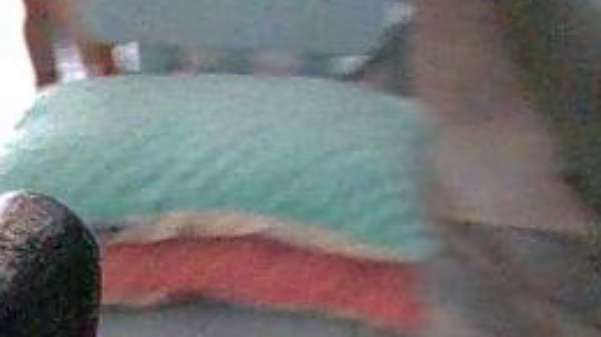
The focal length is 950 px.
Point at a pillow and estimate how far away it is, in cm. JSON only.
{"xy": [305, 163], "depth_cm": 84.8}
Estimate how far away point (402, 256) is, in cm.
83.4
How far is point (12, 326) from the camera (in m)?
0.079
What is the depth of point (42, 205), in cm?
10.2
